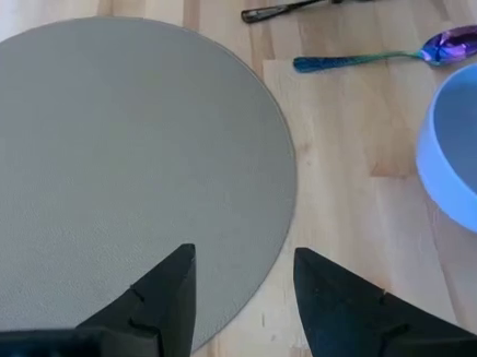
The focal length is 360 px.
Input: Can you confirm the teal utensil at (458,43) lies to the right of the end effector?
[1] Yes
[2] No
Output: 1
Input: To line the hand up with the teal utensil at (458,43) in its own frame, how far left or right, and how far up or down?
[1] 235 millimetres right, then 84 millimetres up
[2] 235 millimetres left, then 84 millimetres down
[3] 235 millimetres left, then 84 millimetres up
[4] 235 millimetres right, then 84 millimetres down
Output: 1
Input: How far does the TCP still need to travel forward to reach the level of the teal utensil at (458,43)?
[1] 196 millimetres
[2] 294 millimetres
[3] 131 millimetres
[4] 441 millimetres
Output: 2
